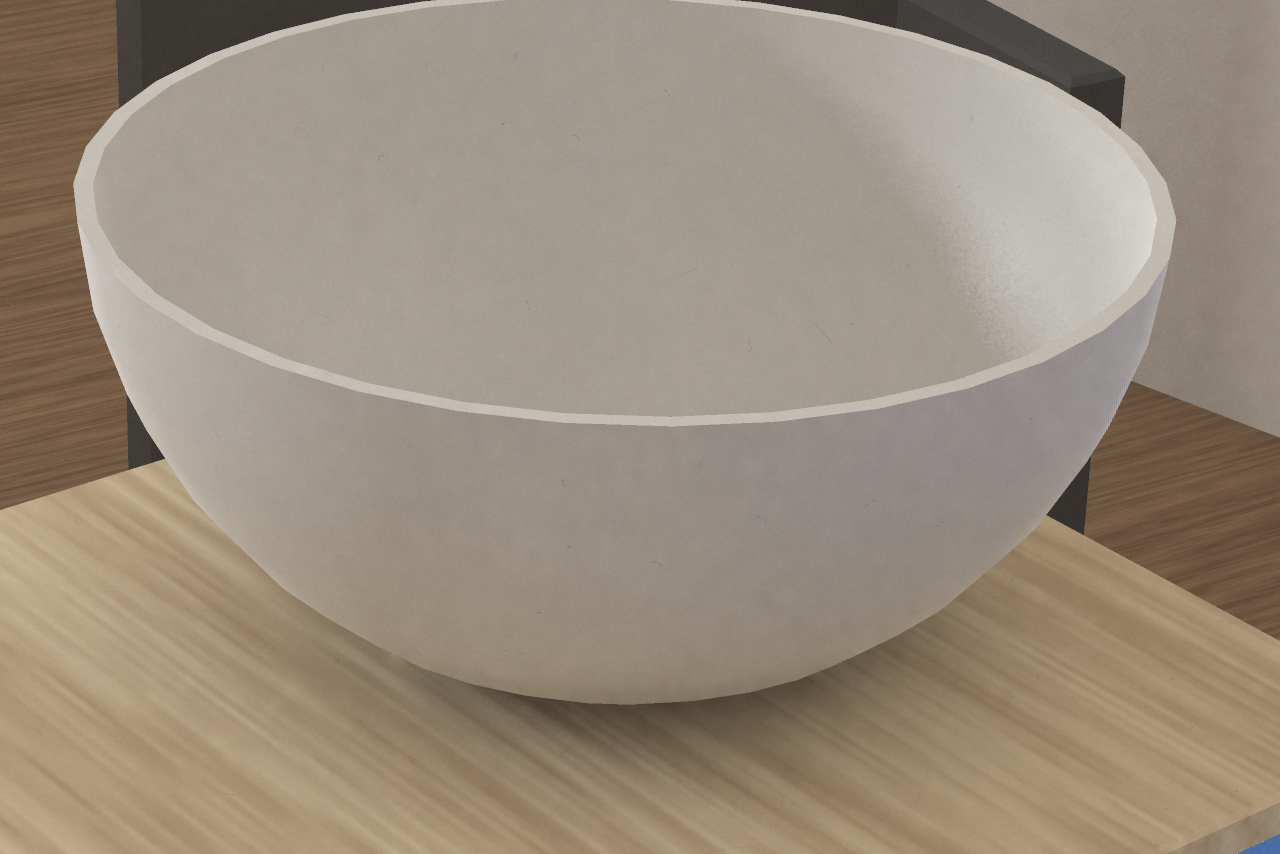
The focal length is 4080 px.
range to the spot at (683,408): 28.0 in
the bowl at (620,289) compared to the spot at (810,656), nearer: the spot at (810,656)
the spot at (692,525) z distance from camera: 22.6 in
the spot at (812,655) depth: 24.1 in
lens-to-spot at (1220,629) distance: 26.3 in
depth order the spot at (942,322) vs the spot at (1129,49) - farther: the spot at (1129,49)
